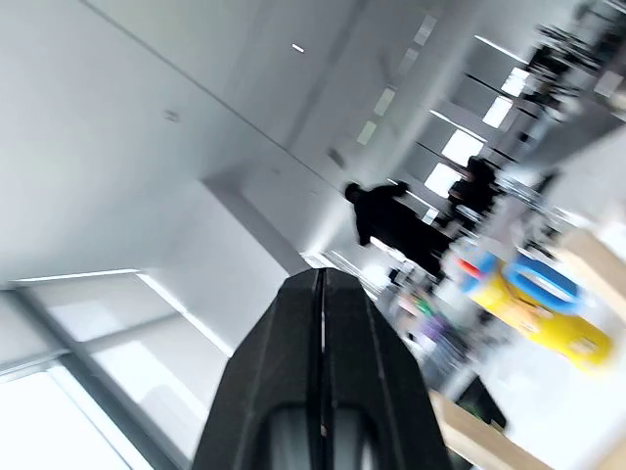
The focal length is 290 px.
camera to the point at (513, 393) distance pls
Use cm. Roughly is fine.
57
What's the distance from my viewpoint to the point at (577, 382) (cm)? Roughly is fine.
45
From where the camera stands, is the point at (263, 329) or the point at (582, 338) closer?
point at (263, 329)
How far into the scene is the point at (534, 339), counting from the camera (cm)? Roughly is fine.
49
